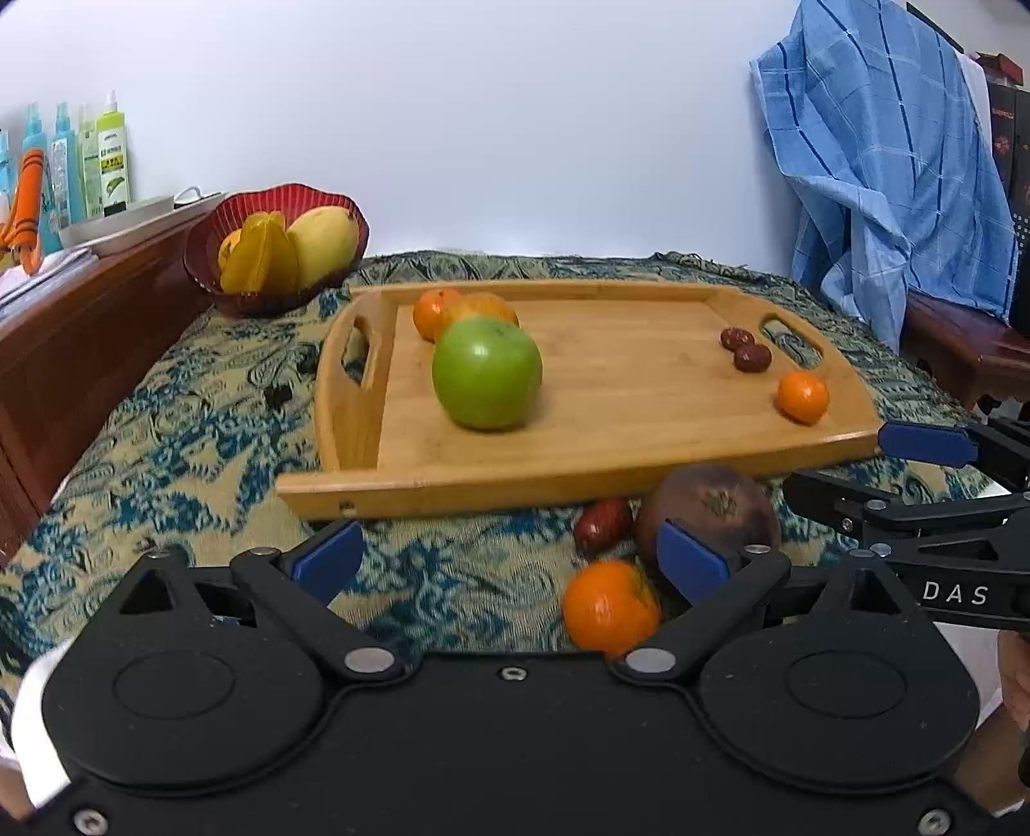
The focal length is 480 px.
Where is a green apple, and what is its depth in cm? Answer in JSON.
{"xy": [488, 367], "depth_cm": 24.1}
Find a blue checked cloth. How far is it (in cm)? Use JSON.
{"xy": [881, 149], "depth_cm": 51.9}
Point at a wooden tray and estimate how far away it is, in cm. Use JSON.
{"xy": [642, 393], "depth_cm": 31.0}
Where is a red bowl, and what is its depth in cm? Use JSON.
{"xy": [291, 199], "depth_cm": 54.3}
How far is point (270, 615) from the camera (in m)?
0.07
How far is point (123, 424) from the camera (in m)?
0.29
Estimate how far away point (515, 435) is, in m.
0.27
